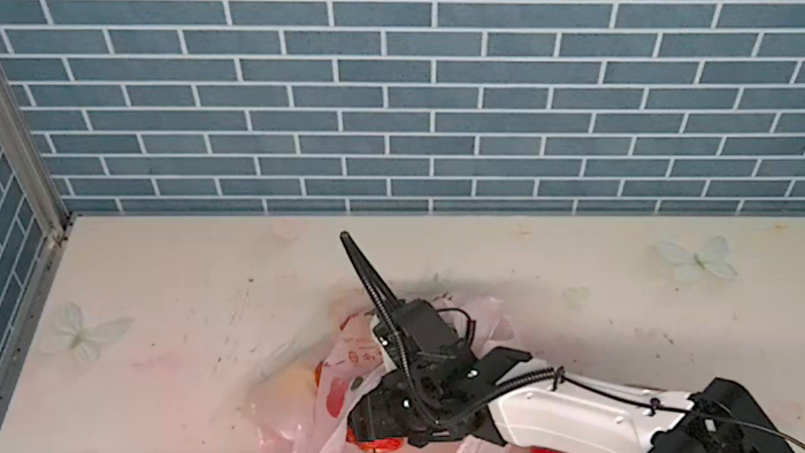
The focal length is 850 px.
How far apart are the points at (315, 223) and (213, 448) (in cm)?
38.5
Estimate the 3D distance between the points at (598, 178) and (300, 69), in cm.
45.0
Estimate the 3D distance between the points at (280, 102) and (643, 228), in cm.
55.0
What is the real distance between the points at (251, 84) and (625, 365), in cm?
60.0
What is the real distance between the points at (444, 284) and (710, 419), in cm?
57.9
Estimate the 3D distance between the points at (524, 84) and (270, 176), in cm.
38.7
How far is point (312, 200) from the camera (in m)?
1.26
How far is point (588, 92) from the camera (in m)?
1.10
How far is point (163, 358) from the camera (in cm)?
107.5
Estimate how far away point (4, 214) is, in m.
1.13
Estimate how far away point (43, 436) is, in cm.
100.8
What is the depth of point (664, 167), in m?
1.20
